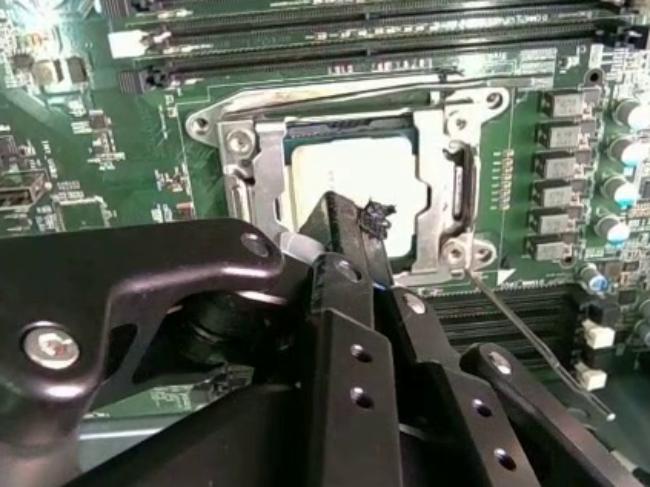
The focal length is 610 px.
What's the distance between the surface at x=263, y=185 and the glossy green motherboard at x=42, y=99? Roughly is fine.
Around 74 mm
Is the surface at x=57, y=483 nearer to the camera than the surface at x=189, y=200, or the other way round?
The surface at x=57, y=483
Which object lies further away from the lens, the glossy green motherboard at x=42, y=99 or the surface at x=88, y=478?
The glossy green motherboard at x=42, y=99
Any idea how far the thin silver metal cpu cover at x=431, y=177 is from the surface at x=57, y=483? Roughly is fine.
Around 157 mm
How far away does the surface at x=263, y=185 sit from the point where this was shot? Roughly is fine.
Around 197 mm
Tell me the distance between the camera and the thin silver metal cpu cover at x=431, y=177. Roughly is fine.
Around 199 mm
how far away is the surface at x=189, y=200 from the surface at x=406, y=59
Roughly is fine.
Around 84 mm
Checking: how far is the surface at x=88, y=478 from the surface at x=48, y=102? Roughly is fine.
Around 156 mm
